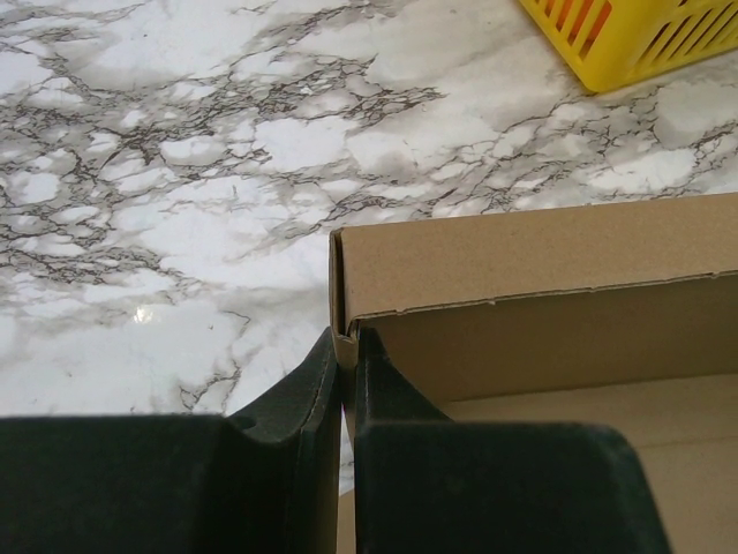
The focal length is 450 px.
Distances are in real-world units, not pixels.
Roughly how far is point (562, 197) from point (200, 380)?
229 mm

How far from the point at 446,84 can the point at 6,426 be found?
31.4 centimetres

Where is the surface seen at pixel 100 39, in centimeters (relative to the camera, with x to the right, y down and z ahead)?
(-18.9, -16.9, 31.1)

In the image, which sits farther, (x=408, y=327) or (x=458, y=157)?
(x=458, y=157)

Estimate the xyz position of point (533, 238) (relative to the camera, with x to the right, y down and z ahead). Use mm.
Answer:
(39, -11, 109)

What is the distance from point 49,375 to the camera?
0.737 feet

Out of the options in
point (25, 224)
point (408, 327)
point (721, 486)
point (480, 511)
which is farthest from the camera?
point (25, 224)

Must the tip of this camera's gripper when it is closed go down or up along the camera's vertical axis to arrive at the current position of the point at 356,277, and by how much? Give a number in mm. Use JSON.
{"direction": "up", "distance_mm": 20}

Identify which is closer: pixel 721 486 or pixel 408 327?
pixel 408 327

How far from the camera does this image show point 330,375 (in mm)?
101

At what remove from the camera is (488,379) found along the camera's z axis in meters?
0.17

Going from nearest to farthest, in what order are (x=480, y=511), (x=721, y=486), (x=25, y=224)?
1. (x=480, y=511)
2. (x=721, y=486)
3. (x=25, y=224)

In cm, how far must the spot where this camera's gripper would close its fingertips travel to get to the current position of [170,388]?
12.5

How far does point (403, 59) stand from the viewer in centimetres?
31.0

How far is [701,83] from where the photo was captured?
0.31m

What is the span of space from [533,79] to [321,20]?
156 millimetres

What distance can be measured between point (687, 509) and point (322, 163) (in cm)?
25.3

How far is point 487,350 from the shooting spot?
0.15m

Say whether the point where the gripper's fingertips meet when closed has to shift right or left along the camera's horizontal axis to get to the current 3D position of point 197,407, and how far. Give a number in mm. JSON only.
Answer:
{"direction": "left", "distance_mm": 79}

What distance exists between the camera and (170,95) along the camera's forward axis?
294 mm

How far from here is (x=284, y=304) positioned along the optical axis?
0.24 m

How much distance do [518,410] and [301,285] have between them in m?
0.13

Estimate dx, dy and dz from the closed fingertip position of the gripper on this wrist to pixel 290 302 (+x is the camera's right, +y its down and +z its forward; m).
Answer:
(-0.038, -0.008, 0.093)

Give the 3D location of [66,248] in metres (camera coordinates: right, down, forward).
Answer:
(-0.172, -0.019, 0.251)

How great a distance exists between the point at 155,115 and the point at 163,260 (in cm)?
10.4

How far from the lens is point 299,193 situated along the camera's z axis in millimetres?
268

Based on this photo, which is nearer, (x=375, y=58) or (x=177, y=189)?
(x=177, y=189)
